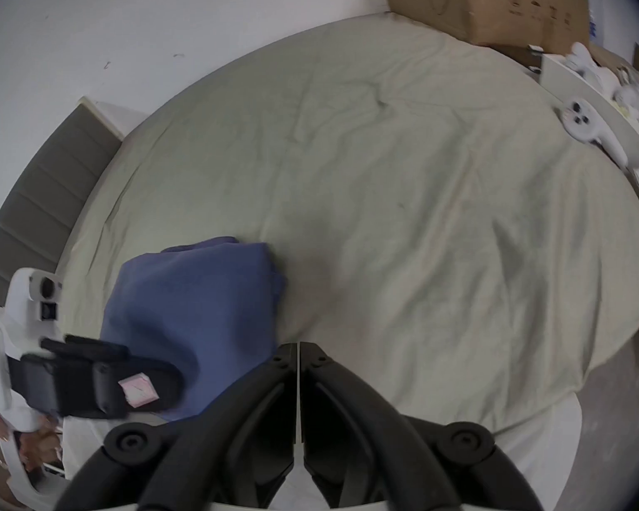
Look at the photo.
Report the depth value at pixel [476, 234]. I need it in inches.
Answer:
6.8 inches.
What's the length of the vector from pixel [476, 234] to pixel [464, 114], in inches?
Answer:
7.0 inches.
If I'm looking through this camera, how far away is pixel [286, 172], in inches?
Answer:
10.5 inches.
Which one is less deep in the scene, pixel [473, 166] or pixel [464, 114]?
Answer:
Pixel [473, 166].
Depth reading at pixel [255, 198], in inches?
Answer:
10.4 inches.
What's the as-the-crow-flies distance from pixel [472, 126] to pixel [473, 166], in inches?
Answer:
2.9 inches.
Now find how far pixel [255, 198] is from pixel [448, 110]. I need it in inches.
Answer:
10.7 inches.
